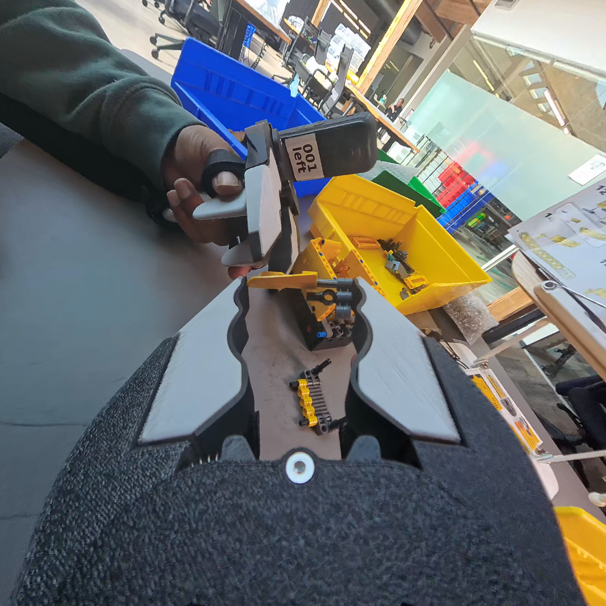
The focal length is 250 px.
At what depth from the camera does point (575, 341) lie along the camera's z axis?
285 millimetres

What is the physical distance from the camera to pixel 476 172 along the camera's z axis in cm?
411.6

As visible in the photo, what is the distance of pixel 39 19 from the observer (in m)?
0.20

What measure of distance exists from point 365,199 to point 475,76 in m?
6.06

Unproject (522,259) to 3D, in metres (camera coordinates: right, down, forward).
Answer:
(0.297, -0.058, 0.343)

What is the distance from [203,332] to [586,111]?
546.2cm

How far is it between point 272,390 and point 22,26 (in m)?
0.34

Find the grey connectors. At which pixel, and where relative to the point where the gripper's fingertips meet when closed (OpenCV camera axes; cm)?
(344,296), offset (2.1, 1.1, -2.1)

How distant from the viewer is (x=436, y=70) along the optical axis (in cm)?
490.5

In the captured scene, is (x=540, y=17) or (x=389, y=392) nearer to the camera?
(x=389, y=392)

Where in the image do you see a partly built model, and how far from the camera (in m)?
(323, 315), 0.240 m

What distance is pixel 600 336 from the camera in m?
0.26

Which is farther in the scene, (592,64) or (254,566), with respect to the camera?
(592,64)

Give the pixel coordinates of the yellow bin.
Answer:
[442,295]

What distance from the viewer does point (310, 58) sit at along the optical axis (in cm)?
208.9

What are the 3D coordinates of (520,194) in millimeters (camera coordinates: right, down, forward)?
(3098, -1546, 3614)

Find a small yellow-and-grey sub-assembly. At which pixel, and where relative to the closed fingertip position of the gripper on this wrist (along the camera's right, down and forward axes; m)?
[311, 403], offset (0.008, 0.102, 0.068)

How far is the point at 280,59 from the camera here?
194.85 inches

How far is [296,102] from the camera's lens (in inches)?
21.93

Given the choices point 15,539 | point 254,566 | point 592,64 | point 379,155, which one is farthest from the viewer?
point 592,64

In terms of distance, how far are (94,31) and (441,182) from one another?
553.4 cm

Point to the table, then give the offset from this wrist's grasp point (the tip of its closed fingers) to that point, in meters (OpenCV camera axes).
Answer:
(82,295), offset (-0.155, 0.009, 0.026)
